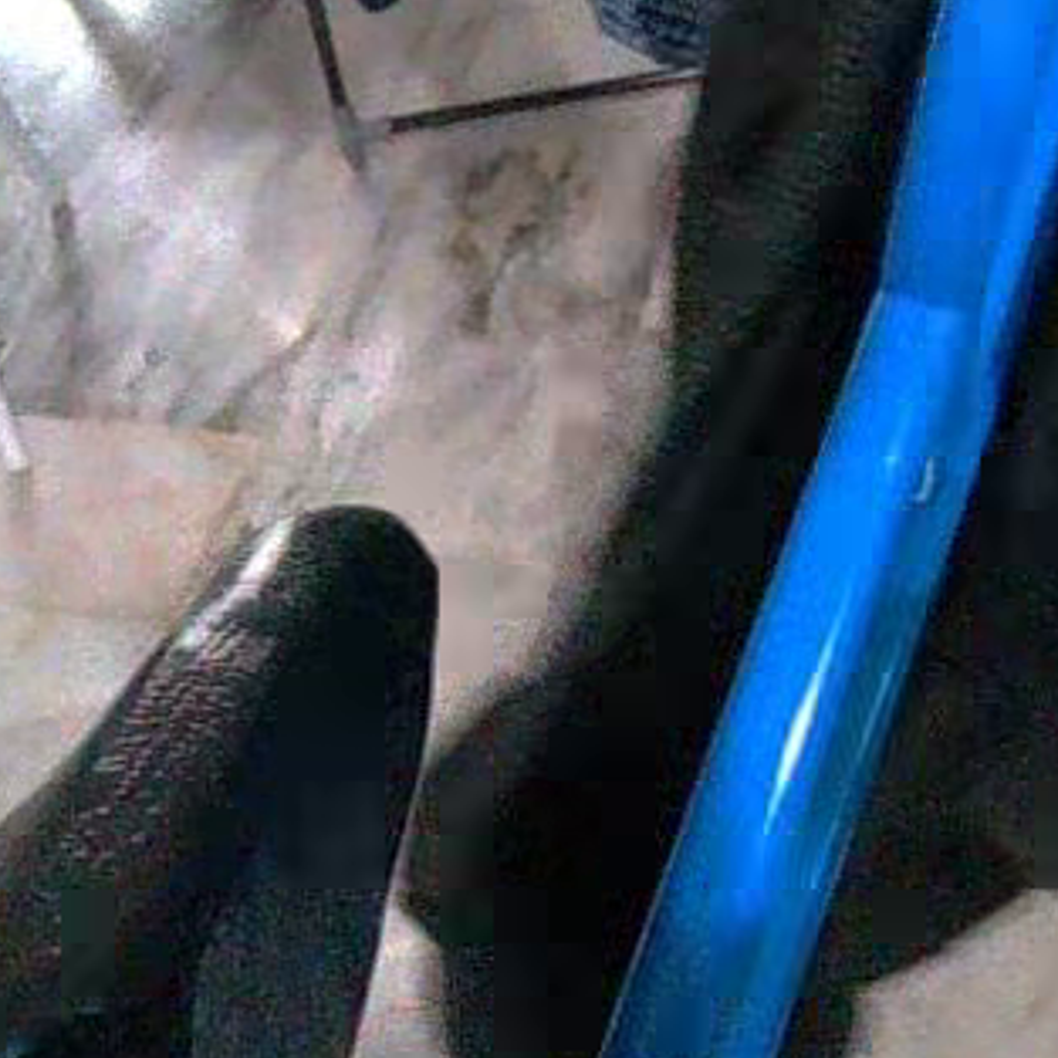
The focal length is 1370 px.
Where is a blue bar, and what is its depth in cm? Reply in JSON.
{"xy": [745, 897], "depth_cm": 9.1}
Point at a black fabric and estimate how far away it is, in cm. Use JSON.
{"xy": [211, 883], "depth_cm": 6.2}
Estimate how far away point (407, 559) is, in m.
0.107
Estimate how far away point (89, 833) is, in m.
0.064
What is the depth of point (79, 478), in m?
1.176
